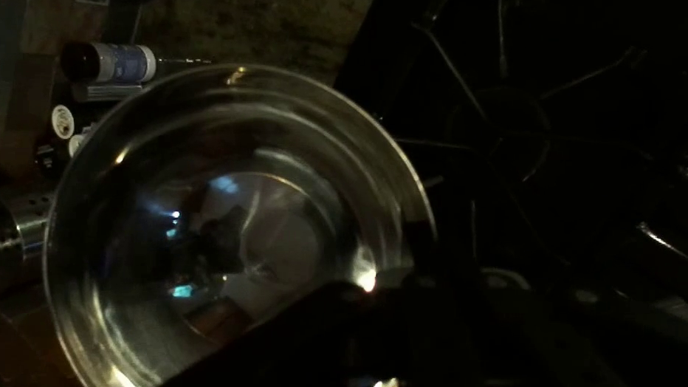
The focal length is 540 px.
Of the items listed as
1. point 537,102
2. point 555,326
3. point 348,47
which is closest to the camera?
point 555,326

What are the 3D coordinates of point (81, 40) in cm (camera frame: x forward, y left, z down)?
(59.0, 28.9, -16.8)

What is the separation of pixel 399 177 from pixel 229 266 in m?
0.07

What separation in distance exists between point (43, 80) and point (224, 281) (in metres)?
0.49

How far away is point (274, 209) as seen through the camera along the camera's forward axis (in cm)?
21.2

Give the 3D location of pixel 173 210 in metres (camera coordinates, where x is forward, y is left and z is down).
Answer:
(0.207, 0.066, 0.006)

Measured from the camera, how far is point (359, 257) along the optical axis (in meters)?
0.21

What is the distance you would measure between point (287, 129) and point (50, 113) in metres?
0.52

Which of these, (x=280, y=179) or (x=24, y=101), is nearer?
(x=280, y=179)

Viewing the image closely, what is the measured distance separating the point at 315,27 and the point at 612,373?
1.718ft

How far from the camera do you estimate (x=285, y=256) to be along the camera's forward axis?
0.21 meters

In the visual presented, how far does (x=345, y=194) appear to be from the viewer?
205 millimetres

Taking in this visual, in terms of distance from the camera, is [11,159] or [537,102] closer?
[537,102]

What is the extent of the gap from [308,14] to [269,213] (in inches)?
16.00

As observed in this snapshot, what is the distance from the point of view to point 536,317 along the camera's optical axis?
0.11 m

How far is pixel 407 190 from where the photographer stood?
194 mm

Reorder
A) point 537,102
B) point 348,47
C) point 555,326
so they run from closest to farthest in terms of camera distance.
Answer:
point 555,326 < point 537,102 < point 348,47

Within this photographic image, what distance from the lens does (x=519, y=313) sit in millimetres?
112

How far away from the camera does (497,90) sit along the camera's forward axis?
45.4 cm

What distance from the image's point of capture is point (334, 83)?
57.0cm

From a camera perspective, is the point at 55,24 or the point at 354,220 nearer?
the point at 354,220

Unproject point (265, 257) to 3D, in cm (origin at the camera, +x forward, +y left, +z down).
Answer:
(21.2, 3.1, 2.5)

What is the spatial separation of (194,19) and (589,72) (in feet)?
1.42
